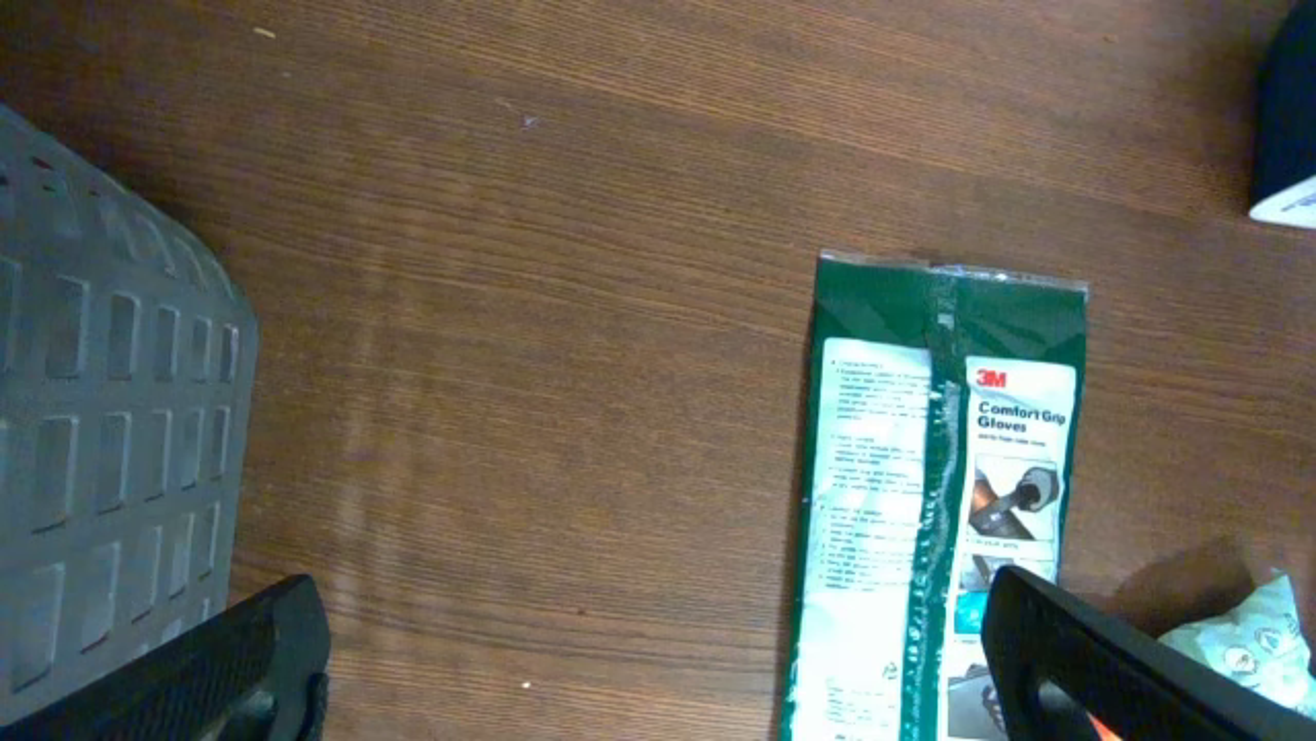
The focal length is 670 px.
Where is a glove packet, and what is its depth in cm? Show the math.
Position in the image: (942, 513)
Edge pixels: (801, 495), (1065, 516)
Span in pixels = √((1065 - 801)² + (516 - 495)²) = 265 px
Actual span ≈ 13.2 cm
Depth = focal length · actual span / span in pixels = 670 · 13.2 / 265 = 33.4 cm
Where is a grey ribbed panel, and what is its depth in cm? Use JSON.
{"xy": [103, 474], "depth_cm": 18.9}
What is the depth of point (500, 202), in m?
0.32
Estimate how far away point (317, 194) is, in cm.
31.0
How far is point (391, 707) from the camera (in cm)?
30.4
